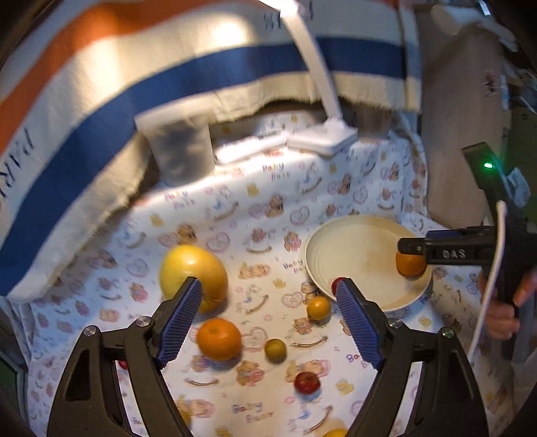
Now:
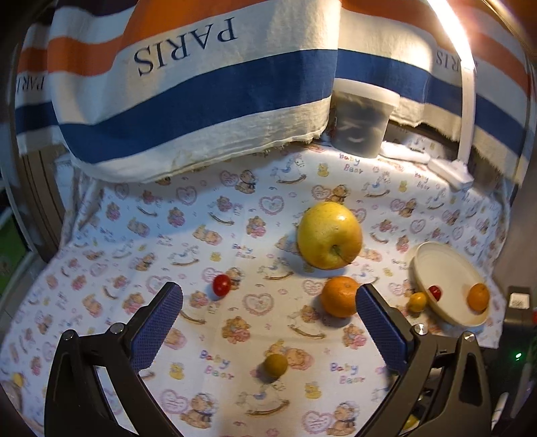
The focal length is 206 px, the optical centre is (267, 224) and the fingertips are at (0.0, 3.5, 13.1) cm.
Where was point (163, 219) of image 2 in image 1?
[75, 313]
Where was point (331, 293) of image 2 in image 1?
[202, 344]
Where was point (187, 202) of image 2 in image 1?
[81, 293]
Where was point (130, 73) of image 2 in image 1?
out of view
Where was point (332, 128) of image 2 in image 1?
[157, 166]
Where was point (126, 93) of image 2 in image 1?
out of view
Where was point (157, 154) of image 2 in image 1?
[36, 270]
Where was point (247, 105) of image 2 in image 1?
[61, 203]
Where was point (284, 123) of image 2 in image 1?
[91, 203]
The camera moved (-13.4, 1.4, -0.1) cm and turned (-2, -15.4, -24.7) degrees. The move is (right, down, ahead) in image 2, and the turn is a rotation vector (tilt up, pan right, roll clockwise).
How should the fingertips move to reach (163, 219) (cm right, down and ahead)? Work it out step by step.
In image 1: (75, 313)
Lens distortion: too large to triangulate
Estimated depth ≈ 31.2 cm
Right of the camera ≈ -17.3 cm
Down from the camera ≈ -0.9 cm
Offset = (right, down, depth) - fingertips = (-17.3, -0.9, 31.2) - (0.0, 3.5, 13.1) = (-17.3, -4.4, 18.1) cm
Between the fingers? no
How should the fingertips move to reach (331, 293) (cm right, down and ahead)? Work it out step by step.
In image 1: (202, 344)
Lens distortion: too large to triangulate
Estimated depth ≈ 20.6 cm
Right of the camera ≈ 6.9 cm
Down from the camera ≈ 7.4 cm
Offset = (right, down, depth) - fingertips = (6.9, 7.4, 20.6) - (0.0, 3.5, 13.1) = (6.9, 3.9, 7.5) cm
Between the fingers? no
